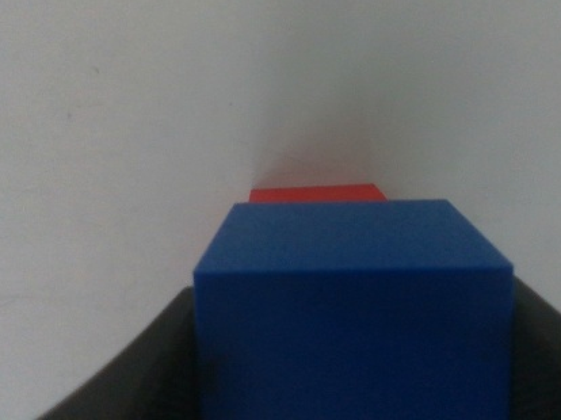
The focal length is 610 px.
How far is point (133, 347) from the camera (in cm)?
9.3
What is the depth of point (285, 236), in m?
0.12
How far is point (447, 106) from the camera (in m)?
0.24
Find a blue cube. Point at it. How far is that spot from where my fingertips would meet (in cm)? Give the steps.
Where the fingertips would meet: at (362, 326), depth ≈ 11.9 cm
Blue cube: at (355, 291), depth ≈ 10.0 cm
Forward = object depth - fingertip depth = 10.0 - 11.9 = -1.9 cm
Right of the fingertips ≈ -0.2 cm
Down from the fingertips ≈ -1.0 cm
Distance = √(forward² + right² + down²) = √((-1.9)² + (-0.2)² + (-1.0)²) = 2.2 cm
